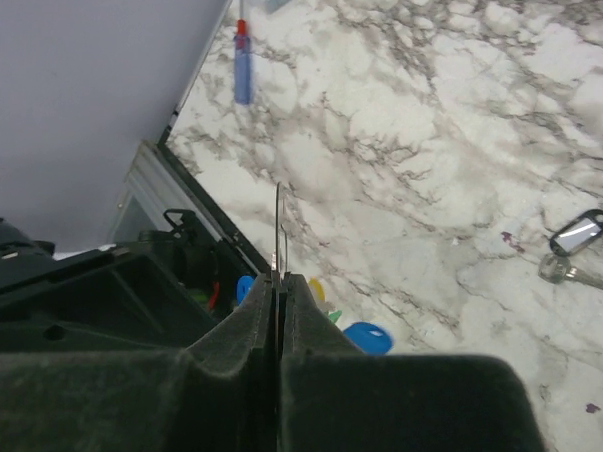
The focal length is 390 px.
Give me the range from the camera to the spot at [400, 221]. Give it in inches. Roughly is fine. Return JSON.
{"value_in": 16}
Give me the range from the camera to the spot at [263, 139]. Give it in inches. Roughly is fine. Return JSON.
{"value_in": 21}
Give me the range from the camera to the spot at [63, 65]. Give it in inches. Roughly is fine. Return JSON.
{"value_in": 22}
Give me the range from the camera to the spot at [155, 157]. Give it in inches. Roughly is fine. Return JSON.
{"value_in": 27}
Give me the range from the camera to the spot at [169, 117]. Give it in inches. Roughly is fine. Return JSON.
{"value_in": 28}
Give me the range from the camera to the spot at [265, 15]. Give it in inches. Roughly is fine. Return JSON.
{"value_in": 22}
